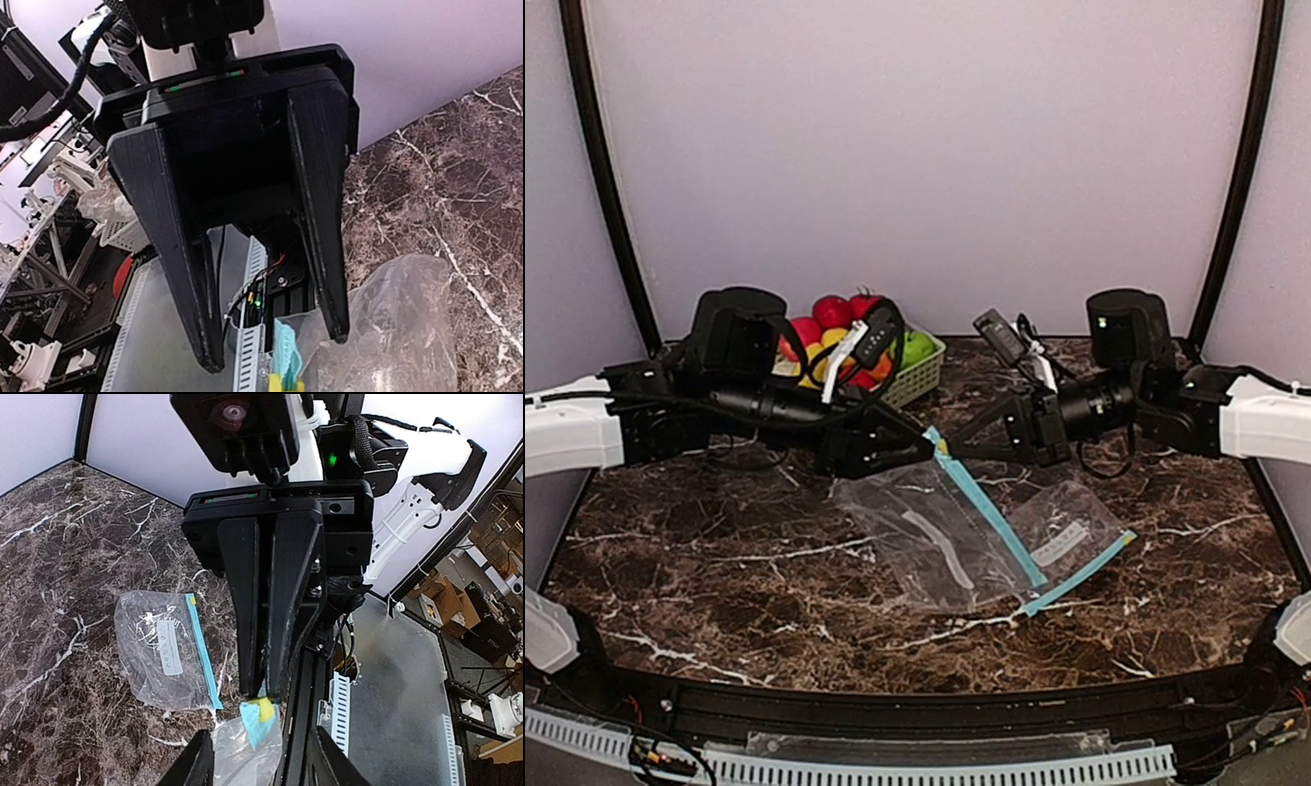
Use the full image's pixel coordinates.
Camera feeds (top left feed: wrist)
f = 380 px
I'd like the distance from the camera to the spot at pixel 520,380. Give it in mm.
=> 250 mm
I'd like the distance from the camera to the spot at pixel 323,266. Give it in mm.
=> 110 mm
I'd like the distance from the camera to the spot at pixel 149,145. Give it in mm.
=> 119 mm
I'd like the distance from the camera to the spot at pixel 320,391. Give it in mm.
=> 379 mm
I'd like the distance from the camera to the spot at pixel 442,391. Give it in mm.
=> 292 mm
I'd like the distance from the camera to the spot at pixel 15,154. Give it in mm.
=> 3558 mm
